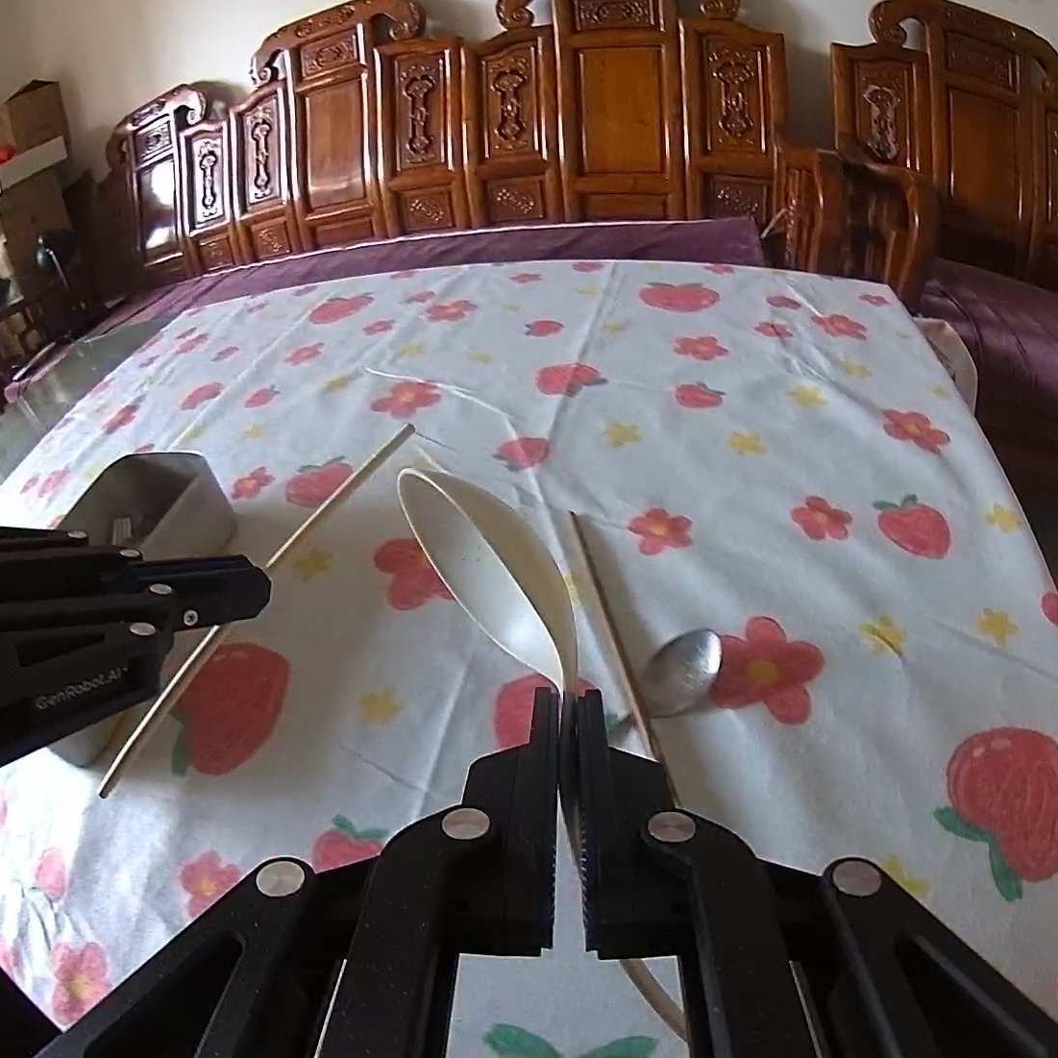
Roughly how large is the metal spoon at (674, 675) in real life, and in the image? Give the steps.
True size ≈ 3.6 cm
Edges: (639, 687), (719, 661)
Size in pixels = sqrt((719 - 639)^2 + (687 - 661)^2) = 84 px
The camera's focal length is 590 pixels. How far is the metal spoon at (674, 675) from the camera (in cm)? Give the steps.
Depth = focal length * true size / size in pixels = 590 * 3.6 / 84 = 25.3 cm
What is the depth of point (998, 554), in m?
0.28
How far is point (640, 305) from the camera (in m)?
0.52
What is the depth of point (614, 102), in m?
0.96
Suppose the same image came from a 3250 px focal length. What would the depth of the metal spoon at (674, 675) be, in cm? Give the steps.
Depth = focal length * true size / size in pixels = 3250 * 3.6 / 84 = 139.3 cm
